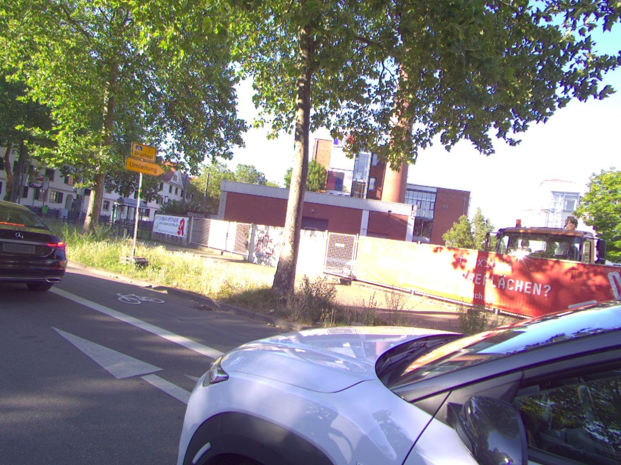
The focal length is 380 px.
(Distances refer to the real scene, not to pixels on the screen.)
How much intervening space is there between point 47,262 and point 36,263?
0.51ft

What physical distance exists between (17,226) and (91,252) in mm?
6321

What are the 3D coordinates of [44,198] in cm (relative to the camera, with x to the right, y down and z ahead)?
(-3844, -469, 5525)

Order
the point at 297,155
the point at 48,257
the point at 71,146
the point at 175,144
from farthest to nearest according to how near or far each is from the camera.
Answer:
the point at 175,144 → the point at 71,146 → the point at 297,155 → the point at 48,257

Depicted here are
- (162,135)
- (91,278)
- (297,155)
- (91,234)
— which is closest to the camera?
(297,155)

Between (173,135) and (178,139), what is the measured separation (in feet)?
2.69

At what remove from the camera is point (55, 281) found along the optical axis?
20.2 ft

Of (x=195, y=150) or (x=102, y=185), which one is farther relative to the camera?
(x=195, y=150)

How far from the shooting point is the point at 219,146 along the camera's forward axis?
66.1ft

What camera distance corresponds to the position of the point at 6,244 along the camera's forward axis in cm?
556

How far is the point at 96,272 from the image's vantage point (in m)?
10.2

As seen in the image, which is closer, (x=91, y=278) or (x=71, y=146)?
(x=91, y=278)

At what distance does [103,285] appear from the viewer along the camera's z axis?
335 inches

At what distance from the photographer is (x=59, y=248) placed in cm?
627

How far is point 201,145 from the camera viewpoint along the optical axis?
19.6m

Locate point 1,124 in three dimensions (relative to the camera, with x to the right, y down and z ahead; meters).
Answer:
(-21.76, -7.23, 27.11)

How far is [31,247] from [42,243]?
15 cm

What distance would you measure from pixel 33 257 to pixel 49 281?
0.47 metres

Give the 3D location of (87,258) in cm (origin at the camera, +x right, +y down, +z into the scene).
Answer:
(-664, 75, 1130)

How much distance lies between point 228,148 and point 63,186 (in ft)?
169

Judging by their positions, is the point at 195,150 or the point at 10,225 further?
the point at 195,150

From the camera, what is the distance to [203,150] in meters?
19.6

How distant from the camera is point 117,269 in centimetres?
1022
